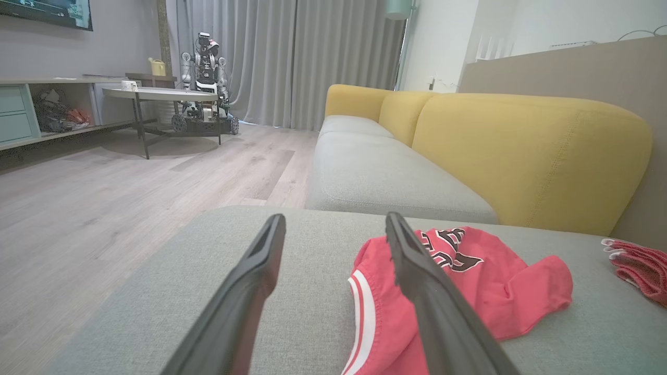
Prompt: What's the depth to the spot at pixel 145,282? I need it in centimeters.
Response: 32.3 cm

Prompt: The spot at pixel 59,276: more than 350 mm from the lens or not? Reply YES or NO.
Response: YES

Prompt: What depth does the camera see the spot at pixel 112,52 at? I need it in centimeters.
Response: 229.1 cm

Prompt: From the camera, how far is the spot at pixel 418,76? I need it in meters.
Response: 2.545 m

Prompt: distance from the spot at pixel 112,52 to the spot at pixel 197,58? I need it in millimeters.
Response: 755 mm

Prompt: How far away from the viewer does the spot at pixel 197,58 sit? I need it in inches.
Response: 97.5 in

